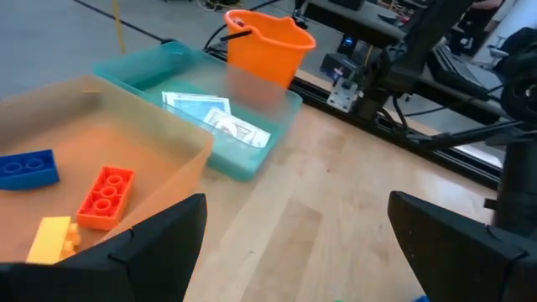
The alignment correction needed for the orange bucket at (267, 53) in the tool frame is 17 millimeters to the left and 59 millimeters up.
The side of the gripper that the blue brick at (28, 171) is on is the left.
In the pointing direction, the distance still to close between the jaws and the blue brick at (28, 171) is 139 millimeters.
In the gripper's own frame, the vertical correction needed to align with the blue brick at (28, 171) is 48 millimeters down.
